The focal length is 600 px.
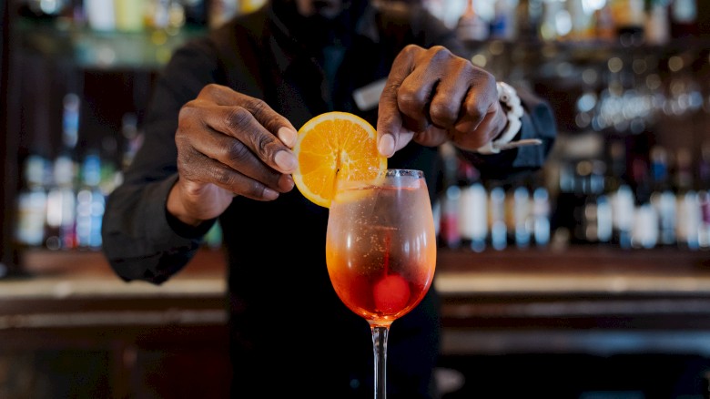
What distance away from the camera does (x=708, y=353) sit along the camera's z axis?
82.6 inches

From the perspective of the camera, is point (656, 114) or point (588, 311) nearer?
point (588, 311)

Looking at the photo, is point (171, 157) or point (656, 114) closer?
point (171, 157)

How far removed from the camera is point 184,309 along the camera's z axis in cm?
201

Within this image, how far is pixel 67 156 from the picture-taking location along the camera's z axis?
8.48 ft

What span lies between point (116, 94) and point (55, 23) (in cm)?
43

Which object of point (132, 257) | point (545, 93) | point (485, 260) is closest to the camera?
point (132, 257)

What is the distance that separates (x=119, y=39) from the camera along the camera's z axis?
99.0 inches

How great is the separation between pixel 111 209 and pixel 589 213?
6.96 feet

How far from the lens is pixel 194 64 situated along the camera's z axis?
1.38 metres

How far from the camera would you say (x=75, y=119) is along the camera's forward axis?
107 inches

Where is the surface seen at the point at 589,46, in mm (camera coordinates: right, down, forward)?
(988, -647, 2537)

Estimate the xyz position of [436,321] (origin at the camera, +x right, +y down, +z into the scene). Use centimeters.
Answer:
(18, 28, 137)

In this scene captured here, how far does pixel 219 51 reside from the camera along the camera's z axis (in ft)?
4.61

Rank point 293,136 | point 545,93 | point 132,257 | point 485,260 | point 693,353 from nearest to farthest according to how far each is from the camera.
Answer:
point 293,136 < point 132,257 < point 693,353 < point 485,260 < point 545,93

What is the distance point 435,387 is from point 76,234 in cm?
179

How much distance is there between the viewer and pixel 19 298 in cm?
196

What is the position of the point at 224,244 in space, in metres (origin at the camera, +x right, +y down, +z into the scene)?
(-0.30, 0.10, 1.40)

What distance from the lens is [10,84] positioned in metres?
2.33

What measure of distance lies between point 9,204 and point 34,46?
0.71m

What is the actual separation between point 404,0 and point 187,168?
1923 mm

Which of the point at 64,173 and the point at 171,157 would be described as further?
the point at 64,173

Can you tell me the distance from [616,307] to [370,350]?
3.87 ft
